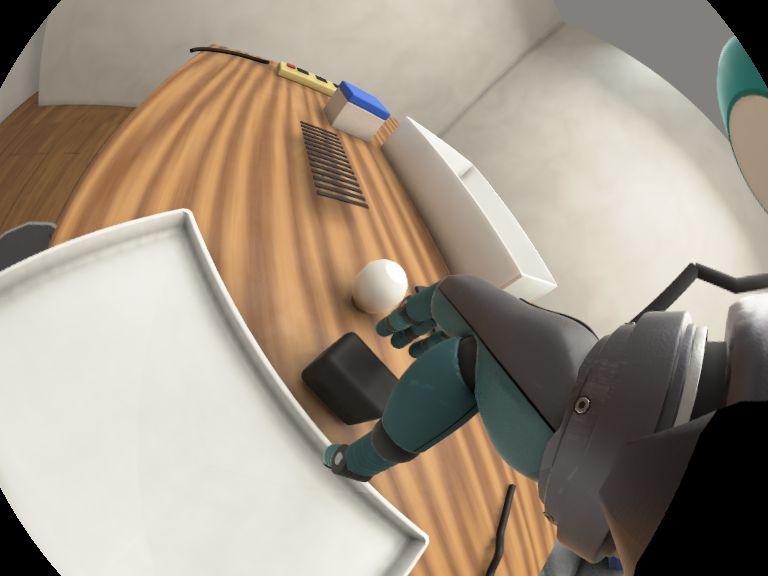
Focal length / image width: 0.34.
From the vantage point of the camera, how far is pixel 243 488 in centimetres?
13.2

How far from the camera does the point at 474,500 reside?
0.809 ft

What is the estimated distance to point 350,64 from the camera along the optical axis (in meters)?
1.399

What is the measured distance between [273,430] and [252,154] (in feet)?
1.270

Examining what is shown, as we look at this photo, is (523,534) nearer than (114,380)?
No

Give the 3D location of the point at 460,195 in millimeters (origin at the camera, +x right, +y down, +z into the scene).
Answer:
(158, -191, 501)

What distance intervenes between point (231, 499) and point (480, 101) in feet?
9.162

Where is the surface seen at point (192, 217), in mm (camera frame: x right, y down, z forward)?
(-183, -67, 197)

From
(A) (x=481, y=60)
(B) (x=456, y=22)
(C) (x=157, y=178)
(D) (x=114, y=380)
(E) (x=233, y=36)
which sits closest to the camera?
(D) (x=114, y=380)

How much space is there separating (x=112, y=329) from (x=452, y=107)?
2.666 m

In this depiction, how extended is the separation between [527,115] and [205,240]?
2.353 m

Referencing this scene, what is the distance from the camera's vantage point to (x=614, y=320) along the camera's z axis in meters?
1.175

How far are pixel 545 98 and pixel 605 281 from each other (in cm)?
151.6

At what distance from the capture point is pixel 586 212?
1.323 metres

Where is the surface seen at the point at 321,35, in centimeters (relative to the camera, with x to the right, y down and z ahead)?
(-41.9, -169.3, 112.6)

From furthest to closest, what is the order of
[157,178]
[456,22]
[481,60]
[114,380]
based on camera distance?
[481,60] → [456,22] → [157,178] → [114,380]

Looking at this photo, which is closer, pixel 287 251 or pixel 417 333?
pixel 417 333

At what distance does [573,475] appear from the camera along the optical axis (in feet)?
0.102

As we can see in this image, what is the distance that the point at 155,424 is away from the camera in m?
0.116

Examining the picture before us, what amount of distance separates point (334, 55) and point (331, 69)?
117 mm

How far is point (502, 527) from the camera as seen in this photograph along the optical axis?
8.96 inches

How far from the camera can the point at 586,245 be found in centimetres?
133.5

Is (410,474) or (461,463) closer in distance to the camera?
(410,474)
